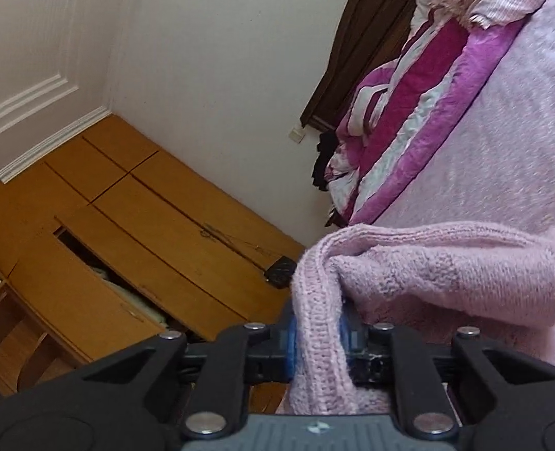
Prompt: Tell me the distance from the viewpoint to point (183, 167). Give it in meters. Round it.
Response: About 3.02 m.

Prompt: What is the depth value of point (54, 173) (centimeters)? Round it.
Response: The camera is 244 cm from point (54, 173).

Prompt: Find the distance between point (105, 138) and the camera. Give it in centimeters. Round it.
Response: About 286 cm from the camera.

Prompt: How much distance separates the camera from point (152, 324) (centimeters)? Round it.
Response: Its depth is about 209 cm.

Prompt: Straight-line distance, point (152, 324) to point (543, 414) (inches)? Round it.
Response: Best guess: 88 in.

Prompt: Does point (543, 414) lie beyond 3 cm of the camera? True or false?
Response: true

